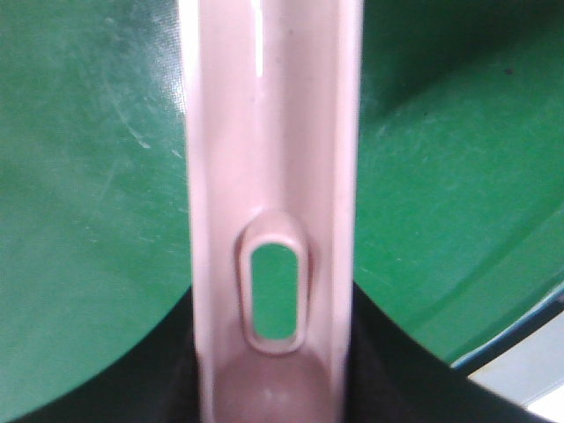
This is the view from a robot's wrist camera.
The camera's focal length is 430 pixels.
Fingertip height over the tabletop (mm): 85
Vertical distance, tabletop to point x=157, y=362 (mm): 125
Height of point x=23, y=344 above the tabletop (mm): 0
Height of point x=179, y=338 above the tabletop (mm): 116
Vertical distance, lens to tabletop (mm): 166
